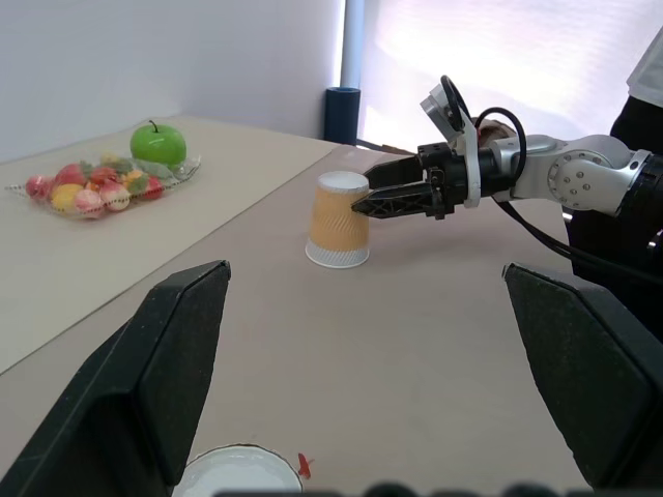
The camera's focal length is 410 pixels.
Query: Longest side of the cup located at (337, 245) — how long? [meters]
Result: 0.102 m end to end.
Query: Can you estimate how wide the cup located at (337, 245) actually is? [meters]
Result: 0.059 m wide.
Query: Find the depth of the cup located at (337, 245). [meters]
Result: I'd estimate 0.429 m.
